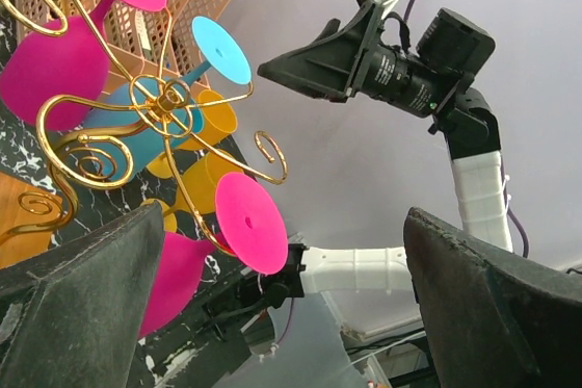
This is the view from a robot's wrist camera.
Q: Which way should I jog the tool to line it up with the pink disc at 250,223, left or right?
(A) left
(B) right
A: A
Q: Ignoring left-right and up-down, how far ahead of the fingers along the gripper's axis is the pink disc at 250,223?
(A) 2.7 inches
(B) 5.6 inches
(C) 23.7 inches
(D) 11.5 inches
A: A
